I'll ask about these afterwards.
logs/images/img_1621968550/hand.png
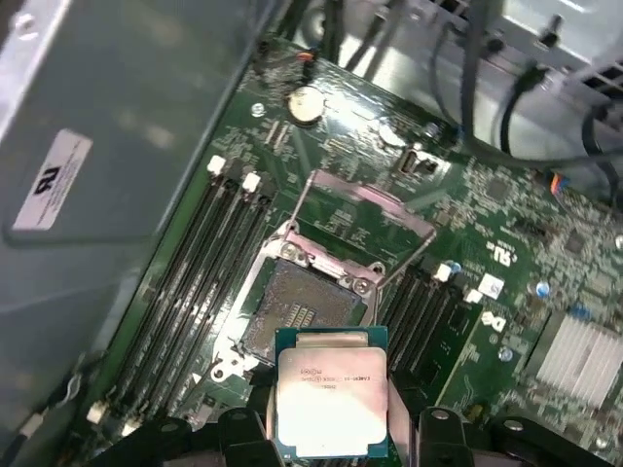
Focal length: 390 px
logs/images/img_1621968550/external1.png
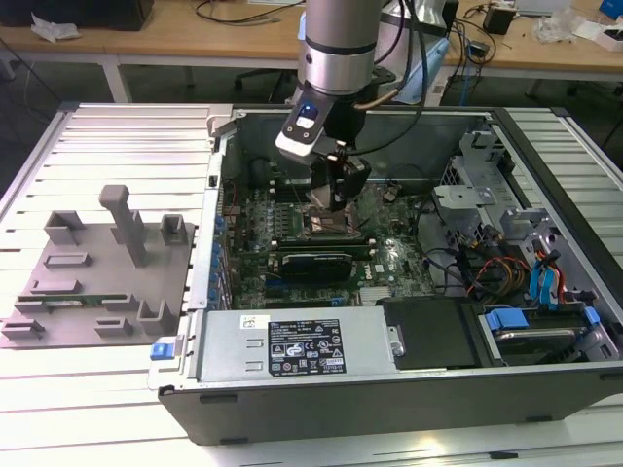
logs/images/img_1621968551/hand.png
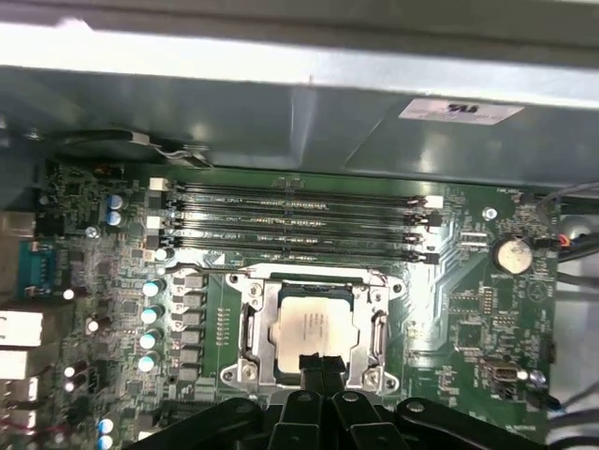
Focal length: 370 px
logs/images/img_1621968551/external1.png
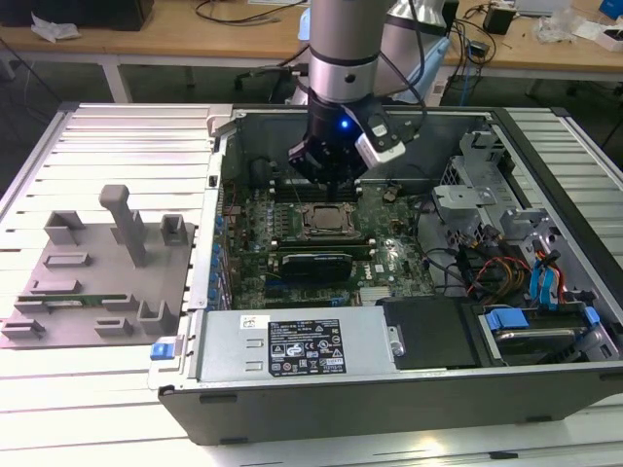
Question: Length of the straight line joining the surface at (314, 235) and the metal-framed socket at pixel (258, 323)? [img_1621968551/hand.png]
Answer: 5.9 cm.

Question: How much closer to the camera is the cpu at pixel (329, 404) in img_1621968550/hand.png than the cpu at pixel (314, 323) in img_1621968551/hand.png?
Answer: 6.3 cm.

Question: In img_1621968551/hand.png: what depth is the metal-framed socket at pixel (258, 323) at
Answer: 20.8 cm.

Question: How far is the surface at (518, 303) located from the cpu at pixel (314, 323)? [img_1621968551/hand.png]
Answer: 12.4 cm.

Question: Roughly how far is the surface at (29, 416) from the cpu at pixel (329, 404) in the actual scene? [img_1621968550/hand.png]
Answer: 14.3 cm.

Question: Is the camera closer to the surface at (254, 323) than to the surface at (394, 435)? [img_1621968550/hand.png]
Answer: No.

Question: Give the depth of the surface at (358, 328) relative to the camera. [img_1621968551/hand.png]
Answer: 20.9 cm.

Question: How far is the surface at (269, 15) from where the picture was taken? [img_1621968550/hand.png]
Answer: 22.3 cm.

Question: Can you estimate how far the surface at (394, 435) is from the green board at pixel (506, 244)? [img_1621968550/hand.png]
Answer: 14.5 cm.

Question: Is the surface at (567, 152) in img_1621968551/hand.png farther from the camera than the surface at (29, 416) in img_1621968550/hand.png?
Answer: No.

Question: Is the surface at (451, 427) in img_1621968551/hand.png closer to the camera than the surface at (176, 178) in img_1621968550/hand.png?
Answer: Yes.

